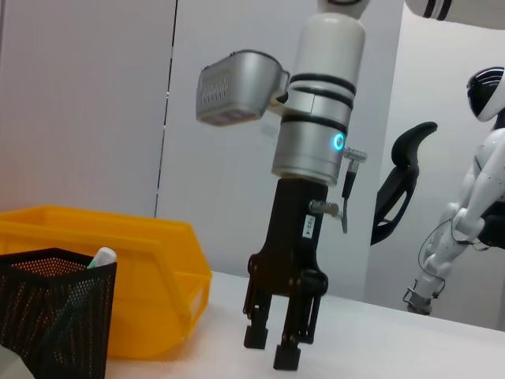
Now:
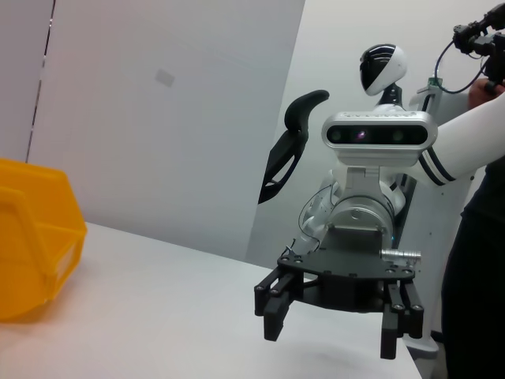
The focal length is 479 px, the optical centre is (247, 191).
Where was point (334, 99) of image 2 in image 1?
[442, 130]
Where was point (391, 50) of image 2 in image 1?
[500, 73]
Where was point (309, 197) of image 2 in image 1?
[428, 234]
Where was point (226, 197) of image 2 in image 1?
[338, 238]
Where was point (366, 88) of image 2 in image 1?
[477, 114]
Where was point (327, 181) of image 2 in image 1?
[447, 215]
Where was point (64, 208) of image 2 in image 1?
[191, 256]
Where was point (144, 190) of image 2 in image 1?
[258, 236]
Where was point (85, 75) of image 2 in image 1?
[199, 137]
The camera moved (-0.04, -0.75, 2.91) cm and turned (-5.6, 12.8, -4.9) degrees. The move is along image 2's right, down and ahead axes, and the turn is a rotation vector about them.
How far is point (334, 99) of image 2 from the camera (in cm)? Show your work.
Same point in image 1: (442, 130)
Lens distortion: small
Corrected for the turn = (442, 130) rotated by (5.6, -12.8, 4.9) degrees = (334, 99)
Shift in x = 334 - 334 = 0 px, too small to triangulate
Depth: about 254.9 cm
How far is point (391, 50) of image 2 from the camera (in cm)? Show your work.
Same point in image 1: (500, 73)
Lens distortion: small
Corrected for the turn = (500, 73) rotated by (5.6, -12.8, 4.9) degrees = (390, 51)
Shift in x = 390 - 391 = -1 px, too small to triangulate
Depth: about 196.0 cm
